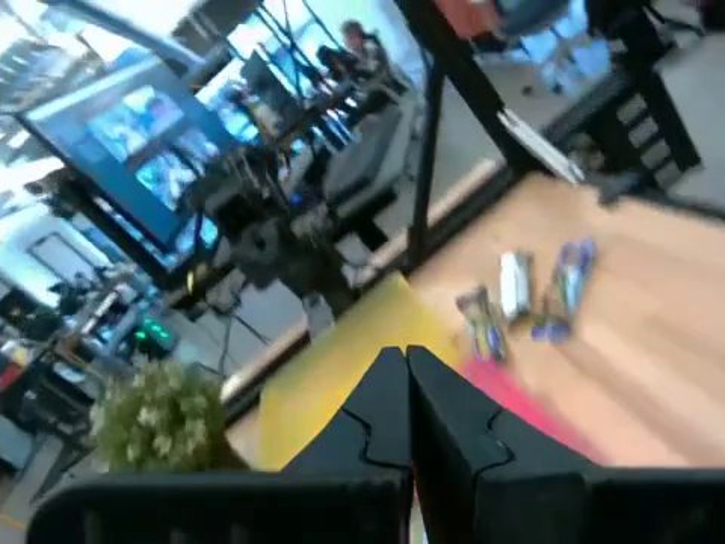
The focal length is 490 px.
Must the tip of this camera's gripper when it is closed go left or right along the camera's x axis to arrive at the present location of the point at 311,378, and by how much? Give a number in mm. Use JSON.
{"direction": "left", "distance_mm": 79}

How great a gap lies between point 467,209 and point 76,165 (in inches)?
33.68

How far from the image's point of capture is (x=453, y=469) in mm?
70

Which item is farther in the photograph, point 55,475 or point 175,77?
point 55,475

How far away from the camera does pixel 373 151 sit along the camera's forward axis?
122.8 centimetres

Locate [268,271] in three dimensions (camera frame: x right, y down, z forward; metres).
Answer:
(-0.105, -0.001, 0.544)

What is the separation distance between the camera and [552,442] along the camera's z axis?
0.212ft

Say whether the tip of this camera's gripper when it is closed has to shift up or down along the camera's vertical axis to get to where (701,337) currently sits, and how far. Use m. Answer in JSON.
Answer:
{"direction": "down", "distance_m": 0.031}

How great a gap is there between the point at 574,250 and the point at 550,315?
9.3 cm

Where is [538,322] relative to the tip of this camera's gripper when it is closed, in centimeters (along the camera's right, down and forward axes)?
(17.4, 3.2, 40.1)

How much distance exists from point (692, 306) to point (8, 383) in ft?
14.344

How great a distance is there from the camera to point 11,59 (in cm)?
353.1

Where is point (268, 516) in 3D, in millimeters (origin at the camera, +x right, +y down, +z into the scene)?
(-7, 18, 36)

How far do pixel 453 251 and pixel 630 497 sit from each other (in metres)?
0.736

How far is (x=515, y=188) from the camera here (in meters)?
0.776

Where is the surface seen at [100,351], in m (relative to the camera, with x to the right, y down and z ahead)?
(-2.153, 0.651, 3.952)

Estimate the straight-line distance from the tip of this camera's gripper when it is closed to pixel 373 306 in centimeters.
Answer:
57.2

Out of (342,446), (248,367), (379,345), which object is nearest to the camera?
(342,446)

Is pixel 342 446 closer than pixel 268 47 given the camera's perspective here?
Yes

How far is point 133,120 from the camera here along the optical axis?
4.279 ft

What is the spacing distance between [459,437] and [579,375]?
0.410m

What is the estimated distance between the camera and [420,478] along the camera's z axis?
89 mm

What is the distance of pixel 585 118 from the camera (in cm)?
76.3

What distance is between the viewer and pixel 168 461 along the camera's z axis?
0.546 metres

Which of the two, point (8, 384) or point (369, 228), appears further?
point (8, 384)

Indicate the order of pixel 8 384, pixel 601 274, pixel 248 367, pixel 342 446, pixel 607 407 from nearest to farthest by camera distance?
pixel 342 446
pixel 607 407
pixel 601 274
pixel 248 367
pixel 8 384

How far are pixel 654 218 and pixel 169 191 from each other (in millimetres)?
1106
